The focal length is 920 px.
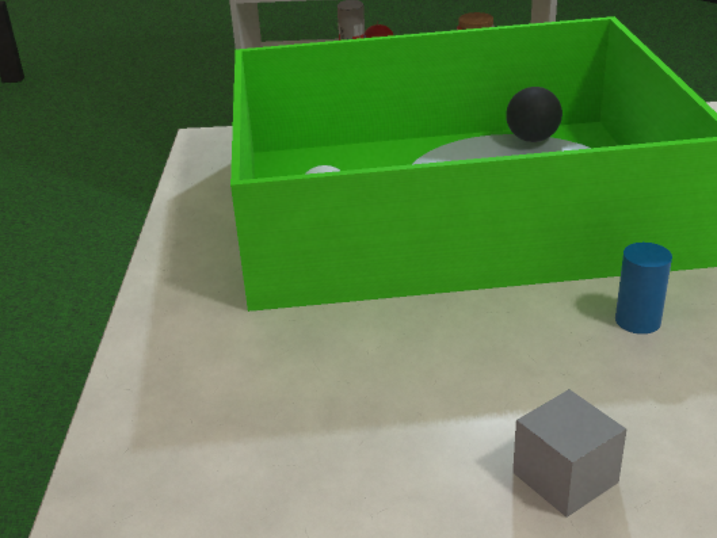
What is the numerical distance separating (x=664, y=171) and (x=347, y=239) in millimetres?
256

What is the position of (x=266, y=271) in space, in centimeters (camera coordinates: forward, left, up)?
(74.5, 7.5, -0.2)

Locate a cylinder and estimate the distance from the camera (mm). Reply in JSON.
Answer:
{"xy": [643, 287], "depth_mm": 694}

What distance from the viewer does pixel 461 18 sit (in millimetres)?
1829

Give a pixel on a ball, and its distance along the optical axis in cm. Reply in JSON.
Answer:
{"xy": [534, 114], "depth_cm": 92.4}

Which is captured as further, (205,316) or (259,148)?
(259,148)

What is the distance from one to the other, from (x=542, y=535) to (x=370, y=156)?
1.707 ft

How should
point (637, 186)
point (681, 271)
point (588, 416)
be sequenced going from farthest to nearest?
1. point (681, 271)
2. point (637, 186)
3. point (588, 416)

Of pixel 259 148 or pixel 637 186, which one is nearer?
pixel 637 186

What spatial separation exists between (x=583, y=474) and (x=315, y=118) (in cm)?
55.1

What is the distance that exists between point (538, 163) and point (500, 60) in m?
0.297

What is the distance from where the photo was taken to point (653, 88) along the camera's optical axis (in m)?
0.870

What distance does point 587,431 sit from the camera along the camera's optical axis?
56.6 centimetres

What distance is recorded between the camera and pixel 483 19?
1.815m

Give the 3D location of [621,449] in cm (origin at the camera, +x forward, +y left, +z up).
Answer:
(57.4, -16.2, -11.1)

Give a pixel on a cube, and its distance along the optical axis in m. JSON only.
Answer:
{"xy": [568, 451], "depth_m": 0.552}

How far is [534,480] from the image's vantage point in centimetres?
58.5

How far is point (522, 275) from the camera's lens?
0.773 metres

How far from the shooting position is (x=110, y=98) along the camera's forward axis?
278.9 cm

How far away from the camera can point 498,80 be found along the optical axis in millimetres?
990
